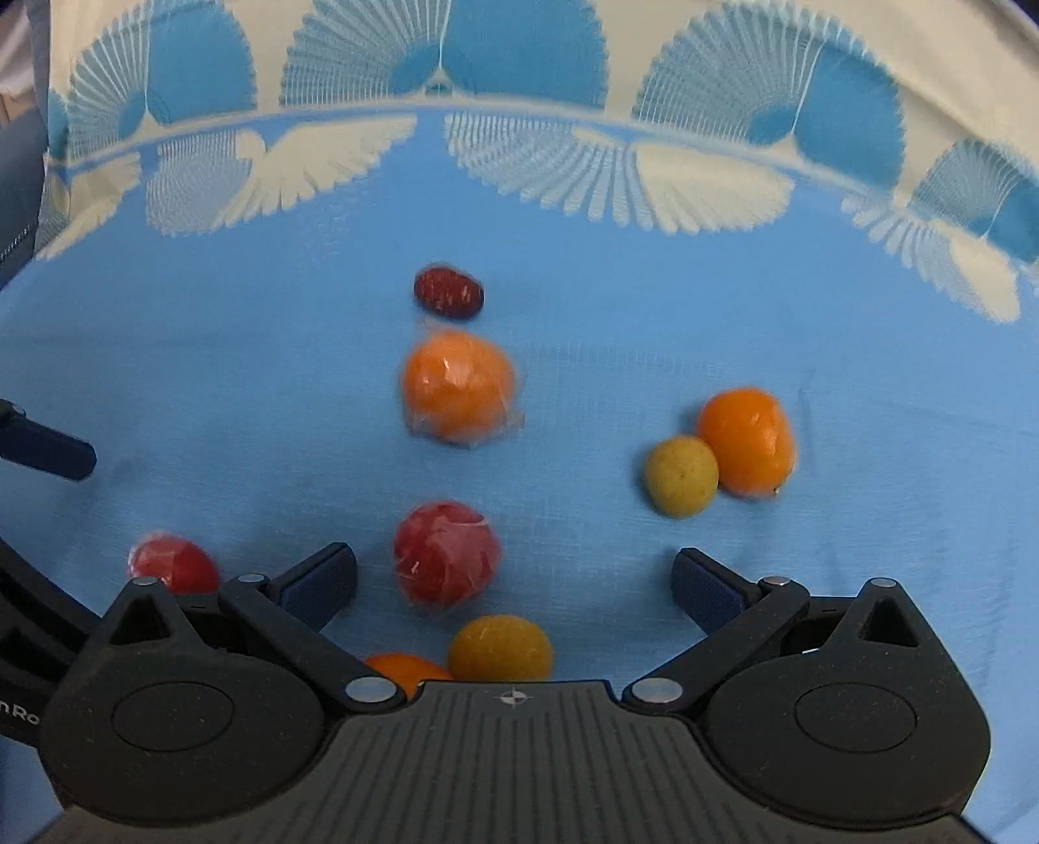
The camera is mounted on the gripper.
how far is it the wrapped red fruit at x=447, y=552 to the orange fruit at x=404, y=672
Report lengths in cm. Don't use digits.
three centimetres
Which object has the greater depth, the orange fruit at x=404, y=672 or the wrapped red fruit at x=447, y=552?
the wrapped red fruit
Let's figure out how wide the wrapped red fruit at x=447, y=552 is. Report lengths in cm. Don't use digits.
three centimetres
